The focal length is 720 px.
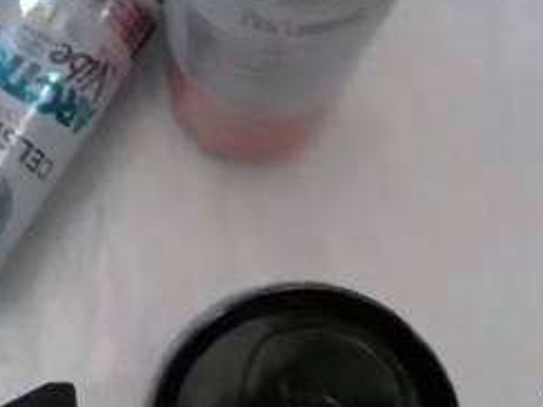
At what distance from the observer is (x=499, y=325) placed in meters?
0.294

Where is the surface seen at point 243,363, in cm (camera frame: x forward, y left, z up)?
(12.4, 0.5, -2.8)

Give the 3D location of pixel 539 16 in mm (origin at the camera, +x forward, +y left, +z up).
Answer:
(326, -115, 79)

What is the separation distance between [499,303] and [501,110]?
0.269 feet

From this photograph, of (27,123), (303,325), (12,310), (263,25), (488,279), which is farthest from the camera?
(488,279)

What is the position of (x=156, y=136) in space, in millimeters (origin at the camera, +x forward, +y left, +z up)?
(289, 46, 26)

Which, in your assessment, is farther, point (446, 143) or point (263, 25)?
point (446, 143)

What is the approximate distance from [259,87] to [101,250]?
10.3 centimetres

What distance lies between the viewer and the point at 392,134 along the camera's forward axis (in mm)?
304

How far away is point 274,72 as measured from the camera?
0.661 feet

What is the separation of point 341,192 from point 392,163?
0.025 m

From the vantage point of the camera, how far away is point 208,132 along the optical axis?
0.263 meters

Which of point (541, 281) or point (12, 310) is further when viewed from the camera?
point (541, 281)

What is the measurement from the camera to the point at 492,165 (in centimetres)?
30.8

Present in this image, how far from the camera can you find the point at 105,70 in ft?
0.805

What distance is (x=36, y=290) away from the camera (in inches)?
10.61

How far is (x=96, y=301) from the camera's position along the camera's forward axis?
272mm

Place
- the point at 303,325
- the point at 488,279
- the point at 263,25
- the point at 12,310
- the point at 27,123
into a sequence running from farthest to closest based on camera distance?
the point at 488,279 → the point at 12,310 → the point at 27,123 → the point at 263,25 → the point at 303,325

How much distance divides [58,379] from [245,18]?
15.6 centimetres

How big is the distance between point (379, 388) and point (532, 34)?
9.56 inches

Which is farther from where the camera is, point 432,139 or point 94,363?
point 432,139

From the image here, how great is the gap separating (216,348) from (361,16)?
96 millimetres

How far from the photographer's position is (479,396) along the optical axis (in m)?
0.287
